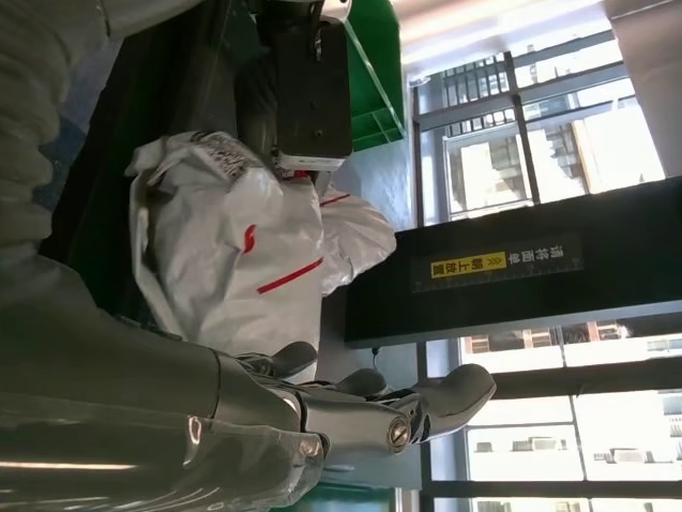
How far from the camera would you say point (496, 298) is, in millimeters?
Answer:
528 mm
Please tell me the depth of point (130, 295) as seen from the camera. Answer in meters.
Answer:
0.345 m
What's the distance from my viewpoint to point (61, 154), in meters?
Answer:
1.112 m
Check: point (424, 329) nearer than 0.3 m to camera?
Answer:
no
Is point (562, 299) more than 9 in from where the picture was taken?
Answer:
yes
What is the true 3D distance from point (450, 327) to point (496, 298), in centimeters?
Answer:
6.4 cm
